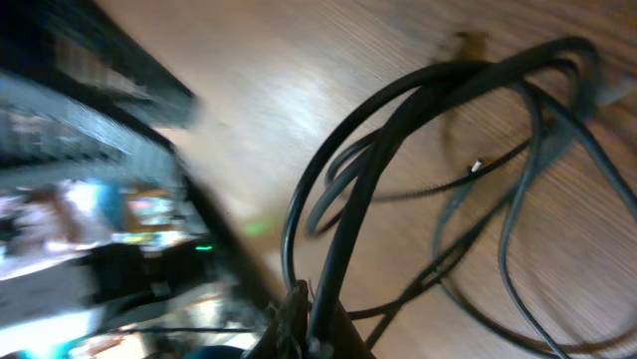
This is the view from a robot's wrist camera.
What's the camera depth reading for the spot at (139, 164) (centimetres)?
11

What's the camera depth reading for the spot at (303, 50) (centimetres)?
25

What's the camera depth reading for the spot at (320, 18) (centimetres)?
23

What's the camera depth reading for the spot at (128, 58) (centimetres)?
12

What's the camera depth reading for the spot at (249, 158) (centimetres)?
35

